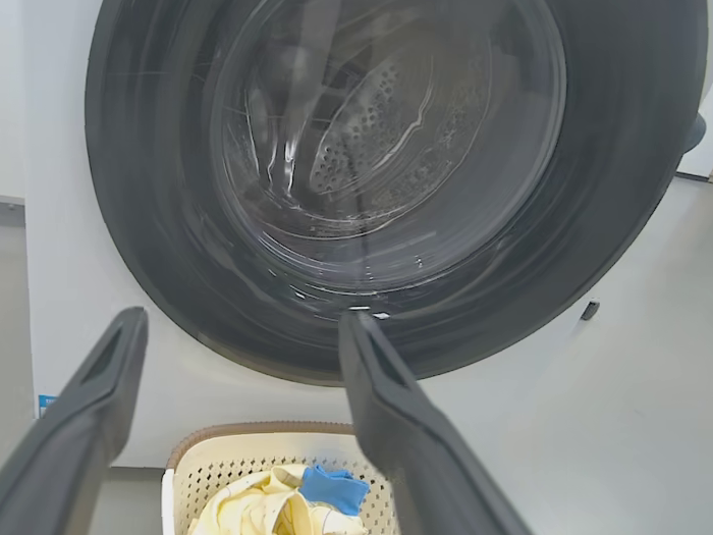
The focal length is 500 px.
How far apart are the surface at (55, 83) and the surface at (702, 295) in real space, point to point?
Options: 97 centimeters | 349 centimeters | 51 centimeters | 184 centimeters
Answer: 184 centimeters
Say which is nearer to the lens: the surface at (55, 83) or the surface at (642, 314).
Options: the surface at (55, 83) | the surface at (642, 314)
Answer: the surface at (55, 83)
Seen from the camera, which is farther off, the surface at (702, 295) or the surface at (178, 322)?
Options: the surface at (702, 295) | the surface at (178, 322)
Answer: the surface at (702, 295)
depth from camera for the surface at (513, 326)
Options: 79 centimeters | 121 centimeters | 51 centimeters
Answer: 51 centimeters
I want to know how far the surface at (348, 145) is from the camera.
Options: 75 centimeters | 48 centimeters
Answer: 48 centimeters
